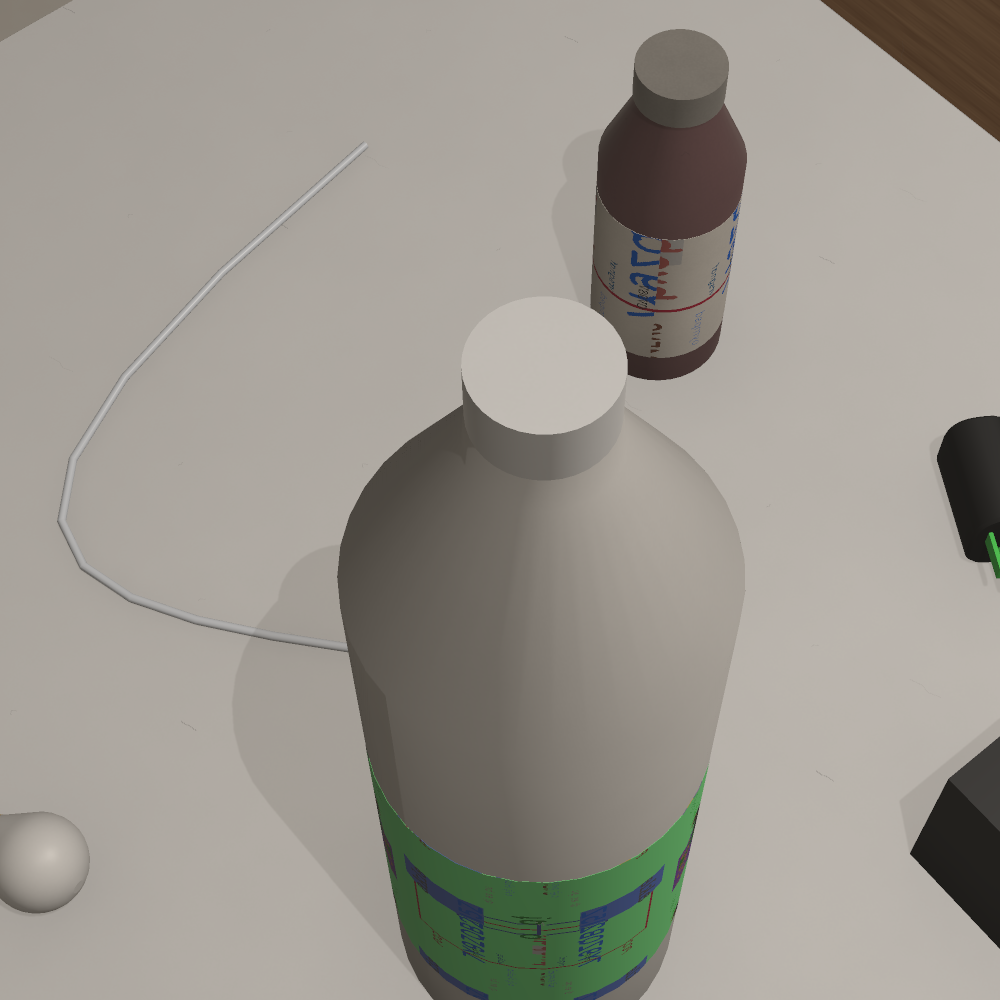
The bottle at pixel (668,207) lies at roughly 0.625 meters from the camera.
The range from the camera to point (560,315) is 0.347 meters.
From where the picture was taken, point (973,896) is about 0.596 meters away.
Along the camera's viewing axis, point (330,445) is 0.699 meters out.
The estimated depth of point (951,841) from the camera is 0.586 meters.
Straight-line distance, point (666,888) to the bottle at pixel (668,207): 0.232 meters.
